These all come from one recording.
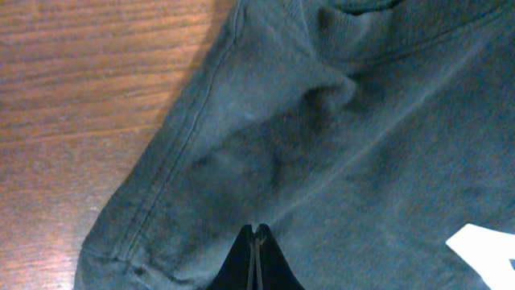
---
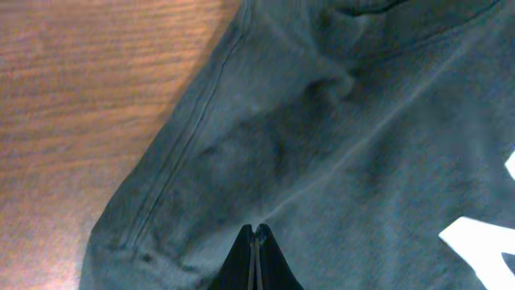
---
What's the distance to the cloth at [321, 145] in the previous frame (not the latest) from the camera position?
about 4.6 inches
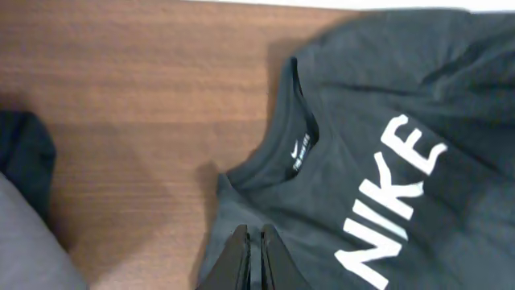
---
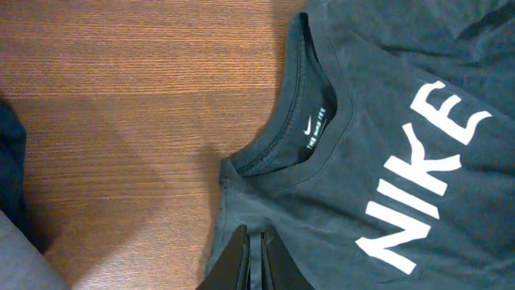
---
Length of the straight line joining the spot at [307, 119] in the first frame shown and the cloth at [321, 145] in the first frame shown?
about 0.5 inches
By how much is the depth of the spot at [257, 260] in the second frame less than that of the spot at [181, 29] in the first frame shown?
1.6 inches
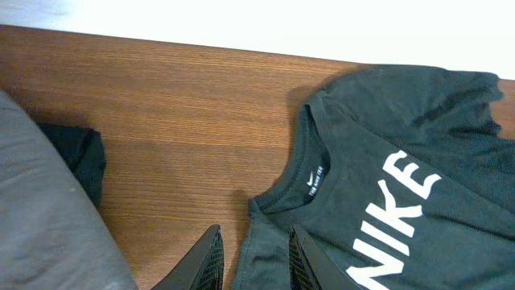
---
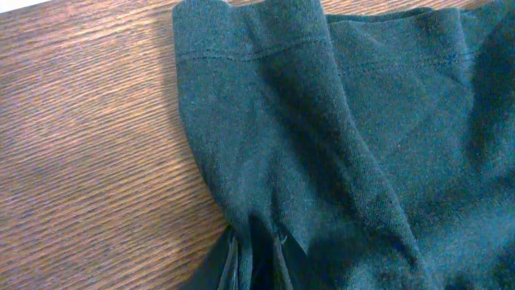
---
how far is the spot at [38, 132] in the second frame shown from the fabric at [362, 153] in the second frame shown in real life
about 5.9 inches
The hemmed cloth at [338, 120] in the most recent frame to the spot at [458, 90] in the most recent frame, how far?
about 2.7 inches
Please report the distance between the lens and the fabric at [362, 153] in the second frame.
about 5.0 inches
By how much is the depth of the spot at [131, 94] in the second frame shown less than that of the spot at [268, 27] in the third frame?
8.1 inches
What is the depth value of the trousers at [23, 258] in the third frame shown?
about 8.0 inches
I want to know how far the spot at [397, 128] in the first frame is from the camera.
about 4.7 inches
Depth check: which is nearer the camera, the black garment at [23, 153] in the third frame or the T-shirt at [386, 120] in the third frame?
the black garment
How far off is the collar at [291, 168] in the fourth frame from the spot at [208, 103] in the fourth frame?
about 4.2 inches
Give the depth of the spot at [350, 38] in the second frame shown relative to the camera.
about 4.9 inches
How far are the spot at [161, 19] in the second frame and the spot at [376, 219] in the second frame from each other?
about 5.4 inches
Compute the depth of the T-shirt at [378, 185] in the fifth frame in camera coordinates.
about 15.6 inches
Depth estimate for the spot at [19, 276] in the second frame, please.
about 4.7 inches
